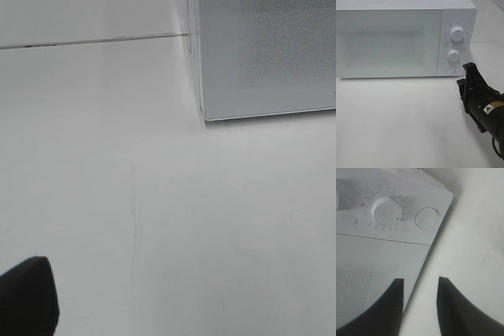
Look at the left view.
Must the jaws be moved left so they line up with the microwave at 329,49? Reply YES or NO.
NO
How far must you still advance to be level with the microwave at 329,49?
36.9 cm more.
